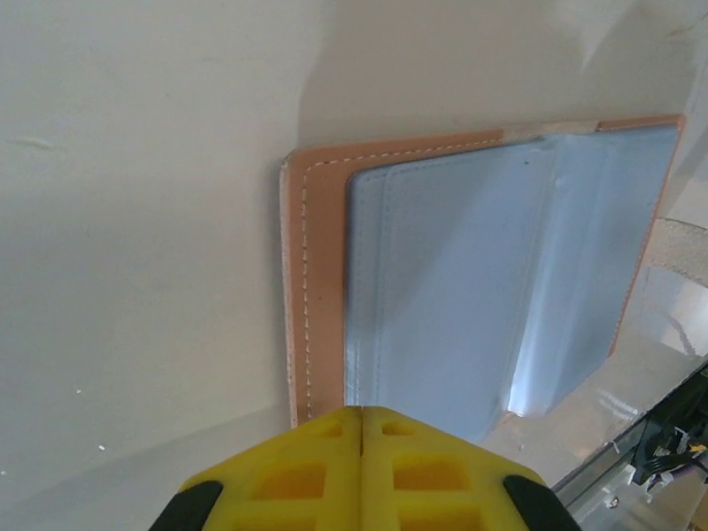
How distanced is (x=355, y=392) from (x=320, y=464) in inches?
1.37

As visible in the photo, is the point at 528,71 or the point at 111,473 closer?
the point at 111,473

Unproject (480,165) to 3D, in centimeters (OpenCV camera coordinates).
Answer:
(2.9, -2.3, 10.2)

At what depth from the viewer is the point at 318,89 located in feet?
0.261

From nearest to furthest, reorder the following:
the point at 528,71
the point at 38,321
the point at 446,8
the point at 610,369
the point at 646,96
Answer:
the point at 38,321 < the point at 446,8 < the point at 528,71 < the point at 646,96 < the point at 610,369

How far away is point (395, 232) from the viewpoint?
0.093 metres

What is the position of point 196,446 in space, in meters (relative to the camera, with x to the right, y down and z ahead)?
(-0.032, 0.037, 0.093)

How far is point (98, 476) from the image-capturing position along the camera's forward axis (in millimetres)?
82

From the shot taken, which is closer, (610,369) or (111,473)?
(111,473)

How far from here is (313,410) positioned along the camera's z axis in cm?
10.1

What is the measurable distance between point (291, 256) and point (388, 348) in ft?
0.116

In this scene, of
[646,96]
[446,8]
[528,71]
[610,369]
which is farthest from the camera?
[610,369]

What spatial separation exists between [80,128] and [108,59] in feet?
0.033

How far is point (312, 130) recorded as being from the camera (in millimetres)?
82

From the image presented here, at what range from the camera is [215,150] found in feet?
0.240

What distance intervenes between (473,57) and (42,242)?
8.9cm

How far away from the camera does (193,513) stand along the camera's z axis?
5.7 cm

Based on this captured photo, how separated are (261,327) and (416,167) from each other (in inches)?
1.76

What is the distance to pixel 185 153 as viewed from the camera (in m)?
0.071

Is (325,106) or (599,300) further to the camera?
(599,300)

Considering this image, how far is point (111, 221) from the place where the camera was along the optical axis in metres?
0.068

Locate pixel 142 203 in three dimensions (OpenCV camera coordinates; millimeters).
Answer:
(-33, -10, 70)
